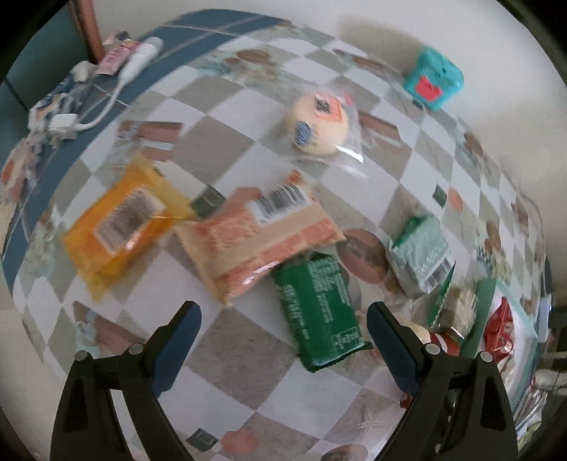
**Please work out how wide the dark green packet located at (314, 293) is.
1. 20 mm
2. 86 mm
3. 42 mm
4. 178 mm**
3. 42 mm

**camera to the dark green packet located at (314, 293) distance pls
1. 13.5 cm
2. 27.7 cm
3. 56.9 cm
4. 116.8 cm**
1. 13.5 cm

